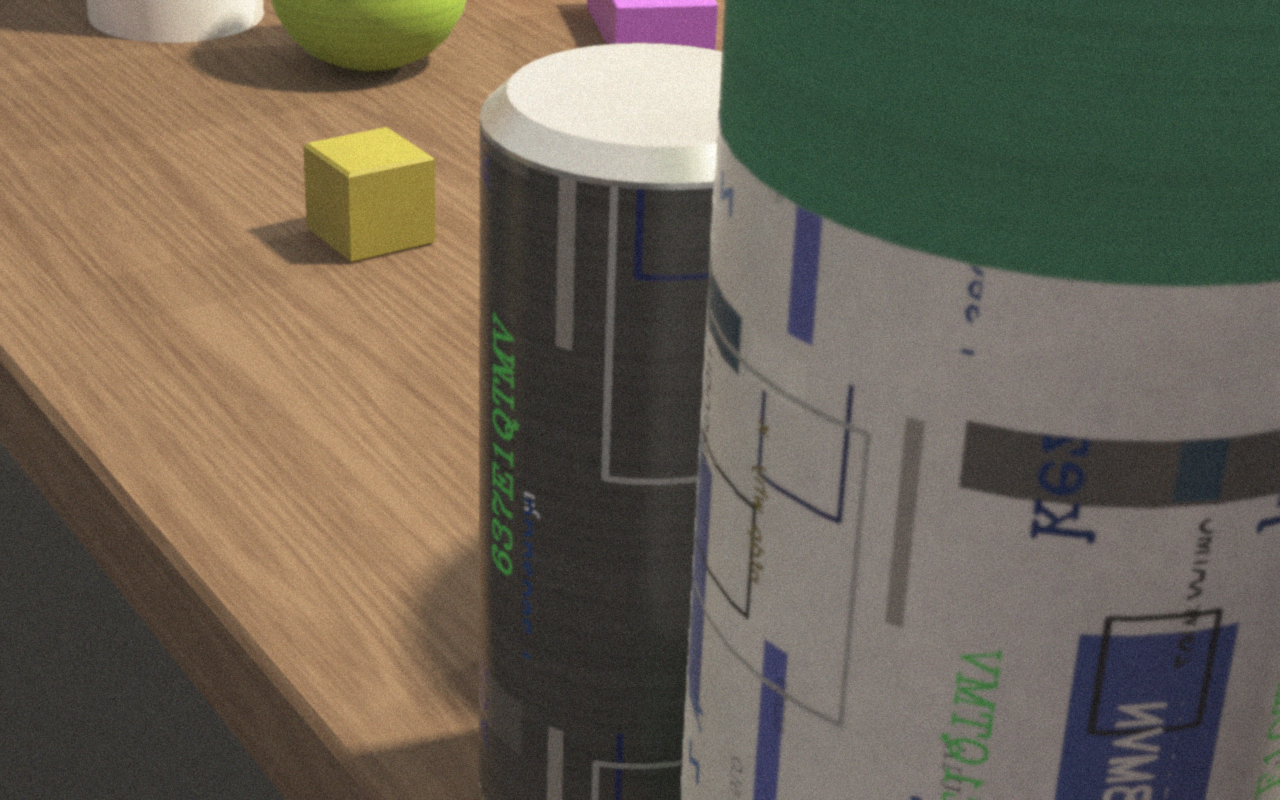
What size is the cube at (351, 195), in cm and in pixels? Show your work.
Physical span: about 3.6 cm
Opposite edges: (305, 197), (434, 192)
Span in pixels = sqrt((434 - 305)^2 + (197 - 192)^2) = 129 px
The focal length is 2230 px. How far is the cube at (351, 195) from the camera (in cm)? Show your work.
Distance = focal length * physical span / span in pixels = 2230 * 3.6 / 129 = 62.2 cm
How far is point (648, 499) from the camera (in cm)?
34.2
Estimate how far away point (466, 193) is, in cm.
64.6
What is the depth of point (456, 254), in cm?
60.8
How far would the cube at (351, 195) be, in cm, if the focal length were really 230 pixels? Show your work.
Distance = focal length * physical span / span in pixels = 230 * 3.6 / 129 = 6.4 cm
